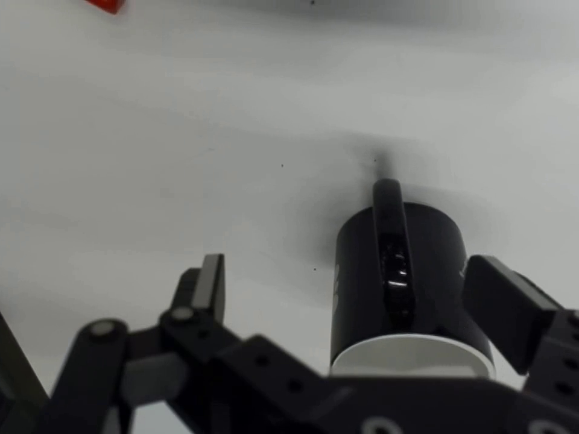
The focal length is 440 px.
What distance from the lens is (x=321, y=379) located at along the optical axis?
3.42 inches

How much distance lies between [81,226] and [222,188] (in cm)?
12.9

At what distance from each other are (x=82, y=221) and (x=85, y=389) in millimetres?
282

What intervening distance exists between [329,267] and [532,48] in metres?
0.193

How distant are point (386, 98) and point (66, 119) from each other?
0.199m

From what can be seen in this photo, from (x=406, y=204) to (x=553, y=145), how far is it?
8.6 centimetres

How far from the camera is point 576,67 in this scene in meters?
0.227

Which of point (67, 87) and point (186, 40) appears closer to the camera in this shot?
point (186, 40)

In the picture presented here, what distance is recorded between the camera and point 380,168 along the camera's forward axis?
0.278 meters

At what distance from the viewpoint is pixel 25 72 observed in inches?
10.13

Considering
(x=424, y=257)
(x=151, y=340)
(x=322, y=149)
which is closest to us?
(x=151, y=340)

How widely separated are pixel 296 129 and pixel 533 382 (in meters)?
0.200

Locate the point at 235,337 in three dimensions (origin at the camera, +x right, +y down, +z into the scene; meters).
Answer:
(-0.013, 0.029, 0.104)

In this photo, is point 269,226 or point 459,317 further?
point 269,226

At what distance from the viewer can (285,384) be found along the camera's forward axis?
84 millimetres

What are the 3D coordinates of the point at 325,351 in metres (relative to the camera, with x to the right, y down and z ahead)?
(0.034, 0.129, 0.426)

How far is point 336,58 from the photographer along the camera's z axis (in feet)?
0.770

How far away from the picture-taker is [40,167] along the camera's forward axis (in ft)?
1.006

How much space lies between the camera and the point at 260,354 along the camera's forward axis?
9.2 centimetres

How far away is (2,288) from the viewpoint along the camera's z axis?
0.415m

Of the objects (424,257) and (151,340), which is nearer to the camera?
(151,340)

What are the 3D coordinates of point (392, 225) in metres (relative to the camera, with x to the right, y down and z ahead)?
(0.053, 0.004, 0.235)

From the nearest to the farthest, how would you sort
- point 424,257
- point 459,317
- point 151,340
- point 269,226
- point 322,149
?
point 151,340 < point 459,317 < point 424,257 < point 322,149 < point 269,226
